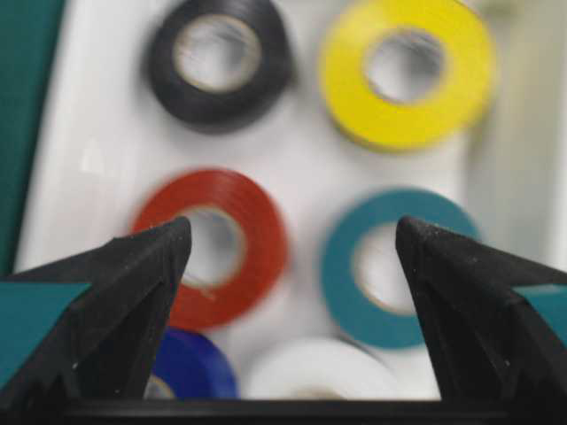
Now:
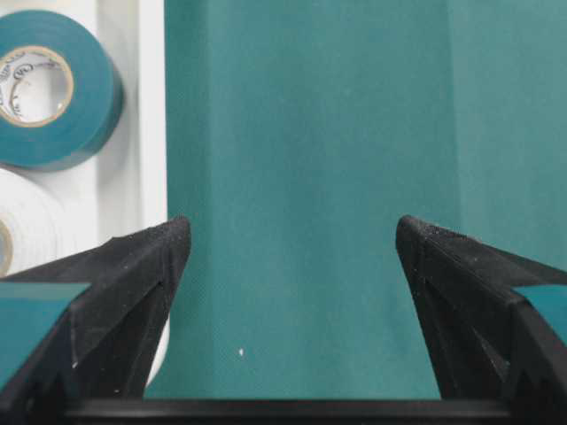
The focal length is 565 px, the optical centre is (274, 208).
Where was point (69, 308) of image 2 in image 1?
on the gripper
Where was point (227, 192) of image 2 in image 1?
out of view
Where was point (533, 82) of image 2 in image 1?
out of view
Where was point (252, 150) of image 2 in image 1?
out of view
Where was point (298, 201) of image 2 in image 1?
out of view
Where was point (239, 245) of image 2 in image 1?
out of view
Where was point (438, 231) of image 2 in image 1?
on the gripper
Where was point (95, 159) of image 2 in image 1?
hidden
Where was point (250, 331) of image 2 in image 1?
out of view
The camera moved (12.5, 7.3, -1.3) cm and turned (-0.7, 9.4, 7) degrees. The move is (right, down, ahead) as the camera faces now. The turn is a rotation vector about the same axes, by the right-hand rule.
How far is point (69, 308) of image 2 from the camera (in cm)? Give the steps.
In image 1: it moves with the camera, so can't triangulate
Estimated depth ≈ 9.5 cm
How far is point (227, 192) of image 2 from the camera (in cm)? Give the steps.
In image 1: out of view, so can't triangulate
Estimated depth ≈ 26.6 cm
